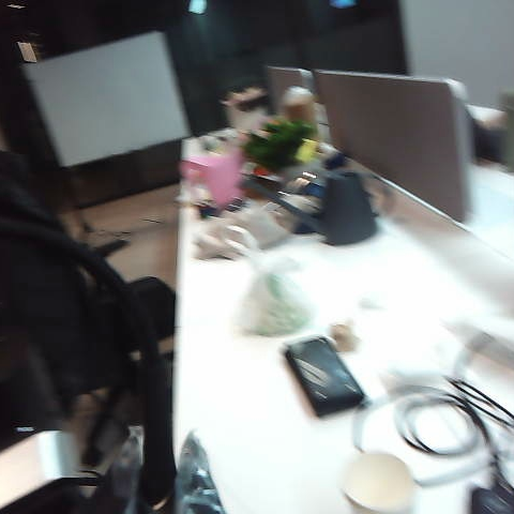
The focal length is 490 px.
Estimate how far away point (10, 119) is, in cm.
460.2
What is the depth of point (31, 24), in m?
4.253
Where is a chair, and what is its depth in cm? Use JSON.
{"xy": [18, 277], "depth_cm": 154.0}
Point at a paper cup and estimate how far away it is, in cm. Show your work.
Pixel: (379, 482)
Endpoints: (343, 482), (416, 482)
Apparent span = 416 - 343 = 73 px
Actual span: about 6.9 cm
Distance = focal length * actual span / apparent span = 490 * 6.9 / 73 = 46.3 cm
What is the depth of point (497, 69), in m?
3.821
